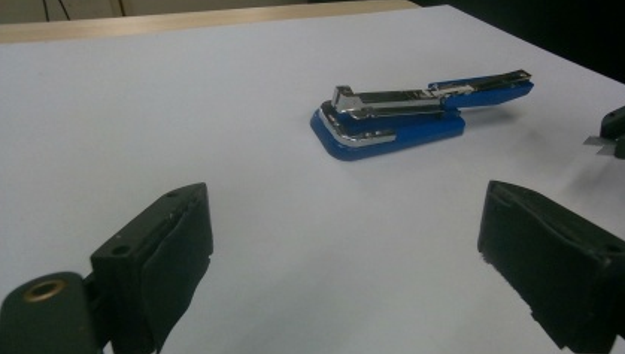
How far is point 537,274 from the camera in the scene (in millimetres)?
72

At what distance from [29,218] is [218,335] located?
4.72 inches

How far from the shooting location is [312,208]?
20.4 cm

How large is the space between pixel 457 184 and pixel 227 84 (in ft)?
0.688

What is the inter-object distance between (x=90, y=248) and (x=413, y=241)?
17.8cm

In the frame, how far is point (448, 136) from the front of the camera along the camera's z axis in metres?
0.280

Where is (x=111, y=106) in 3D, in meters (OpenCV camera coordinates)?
(-0.152, -0.053, 0.243)

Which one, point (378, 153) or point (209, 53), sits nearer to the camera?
point (378, 153)

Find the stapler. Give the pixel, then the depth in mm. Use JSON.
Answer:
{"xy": [415, 114], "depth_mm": 261}

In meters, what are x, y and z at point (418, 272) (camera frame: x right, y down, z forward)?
(0.060, 0.054, 0.182)

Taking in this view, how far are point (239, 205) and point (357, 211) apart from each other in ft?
0.242

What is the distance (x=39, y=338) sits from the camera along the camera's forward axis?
49 mm

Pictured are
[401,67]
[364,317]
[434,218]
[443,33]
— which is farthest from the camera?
[443,33]

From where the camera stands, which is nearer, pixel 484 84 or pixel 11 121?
pixel 11 121

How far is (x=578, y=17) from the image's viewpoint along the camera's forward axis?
603 millimetres

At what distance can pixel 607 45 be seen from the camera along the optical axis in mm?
590

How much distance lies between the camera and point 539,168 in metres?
0.271

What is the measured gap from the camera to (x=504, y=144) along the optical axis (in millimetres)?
291
